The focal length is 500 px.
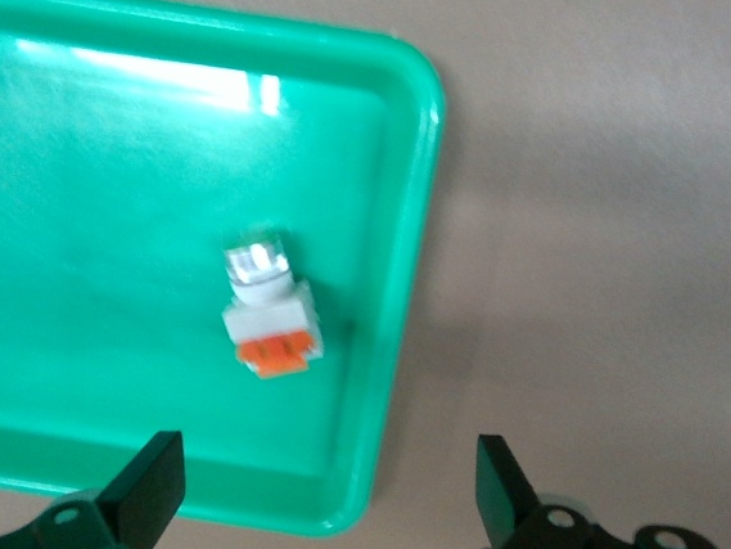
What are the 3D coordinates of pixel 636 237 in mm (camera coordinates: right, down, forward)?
(130, -18, 239)

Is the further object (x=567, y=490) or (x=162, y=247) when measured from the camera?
(x=567, y=490)

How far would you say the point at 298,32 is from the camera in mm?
188

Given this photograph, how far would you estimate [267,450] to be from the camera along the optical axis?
11.07 inches

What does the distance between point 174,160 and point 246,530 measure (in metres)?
0.222

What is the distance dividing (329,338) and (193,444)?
105mm

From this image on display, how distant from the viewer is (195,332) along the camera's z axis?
0.258 metres

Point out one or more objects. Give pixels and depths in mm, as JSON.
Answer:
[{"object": "green tray", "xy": [384, 349], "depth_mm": 231}]

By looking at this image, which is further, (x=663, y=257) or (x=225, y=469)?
(x=225, y=469)

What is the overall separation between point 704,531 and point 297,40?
0.348 m

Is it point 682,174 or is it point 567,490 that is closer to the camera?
point 682,174

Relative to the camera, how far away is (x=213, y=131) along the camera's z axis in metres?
0.225

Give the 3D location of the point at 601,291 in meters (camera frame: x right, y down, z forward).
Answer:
(0.118, 0.008, 0.248)

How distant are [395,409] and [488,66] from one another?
0.178 meters

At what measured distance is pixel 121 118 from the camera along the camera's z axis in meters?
0.224

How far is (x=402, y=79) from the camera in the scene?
19.6 cm

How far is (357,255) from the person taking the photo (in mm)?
242

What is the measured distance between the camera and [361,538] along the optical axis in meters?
0.302
